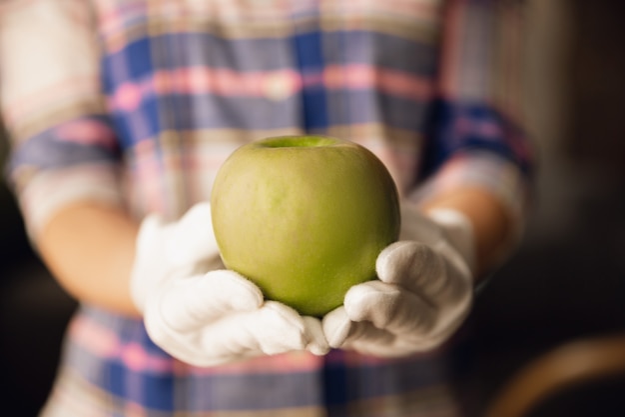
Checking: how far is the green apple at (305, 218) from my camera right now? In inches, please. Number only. 18.4
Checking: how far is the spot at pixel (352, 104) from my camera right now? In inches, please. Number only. 25.7
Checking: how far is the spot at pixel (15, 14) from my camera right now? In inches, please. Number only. 26.5
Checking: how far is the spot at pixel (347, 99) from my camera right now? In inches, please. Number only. 25.8
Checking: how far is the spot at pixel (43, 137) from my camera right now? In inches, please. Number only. 25.7
